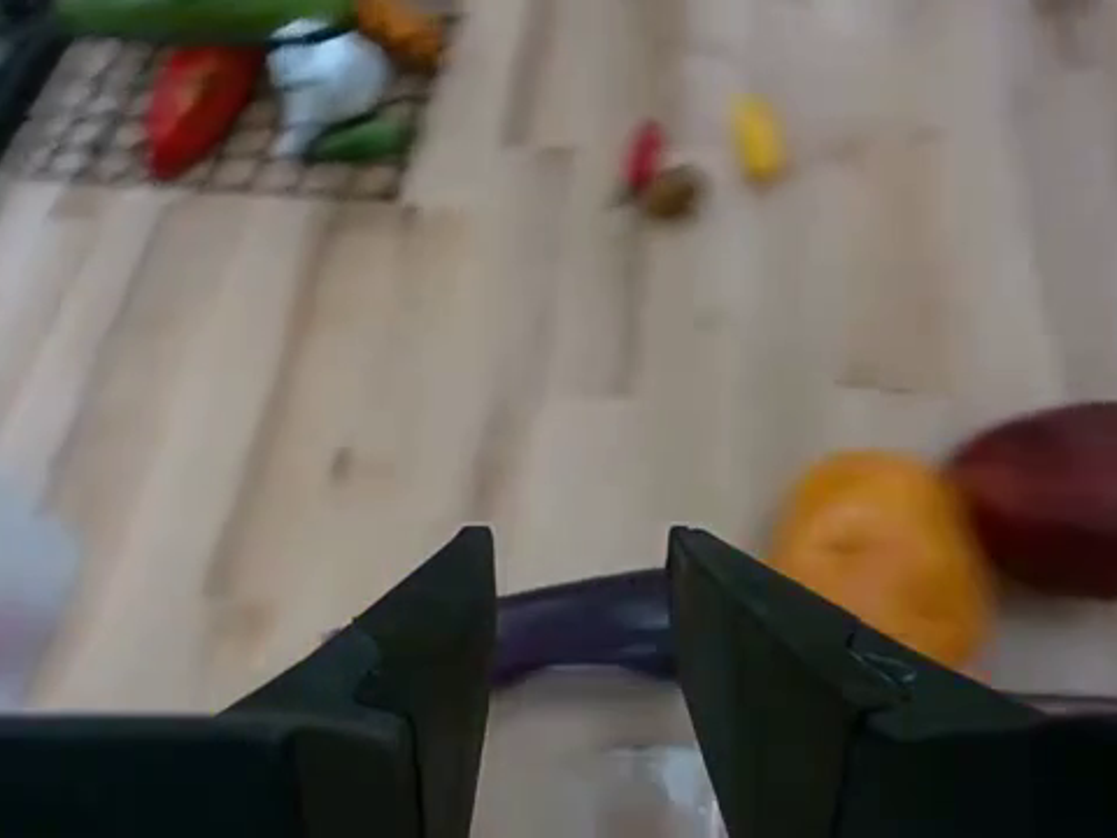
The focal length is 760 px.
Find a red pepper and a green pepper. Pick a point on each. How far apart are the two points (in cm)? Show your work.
Red pepper: at (210, 73), depth ≈ 43.2 cm
Green pepper: at (371, 140), depth ≈ 41.8 cm
Gap across the image ≈ 10.6 cm
Depth gap = 43.2 − 41.8 = 1.4 cm
Distance = √(gap across the image² + depth gap²) = √(10.6² + 1.4²) = 10.7 cm
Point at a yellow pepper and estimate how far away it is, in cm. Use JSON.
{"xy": [876, 545], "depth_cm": 23.8}
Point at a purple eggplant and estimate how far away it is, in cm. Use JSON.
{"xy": [592, 620], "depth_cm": 26.3}
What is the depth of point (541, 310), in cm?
36.6
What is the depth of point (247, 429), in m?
0.36
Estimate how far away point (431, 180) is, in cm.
41.4
